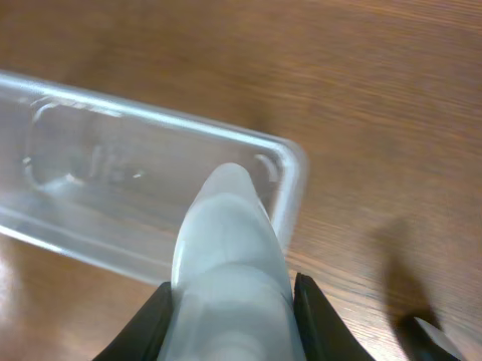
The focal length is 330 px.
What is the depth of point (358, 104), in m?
0.311
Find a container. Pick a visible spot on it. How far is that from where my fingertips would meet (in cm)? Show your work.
Where the fingertips would meet: pixel (217, 298), depth ~ 9.5 cm
Container: pixel (72, 166), depth ~ 37.5 cm
Forward = object depth - fingertip depth = 37.5 - 9.5 = 28.0 cm
Right of the fingertips ~ -16.8 cm
Down from the fingertips ~ -4.9 cm
Straight-line distance = sqrt(forward**2 + right**2 + down**2) = sqrt(28.0**2 + (-16.8)**2 + (-4.9)**2) = 33.0 cm
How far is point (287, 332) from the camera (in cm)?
7.7
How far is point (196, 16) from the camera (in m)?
0.335
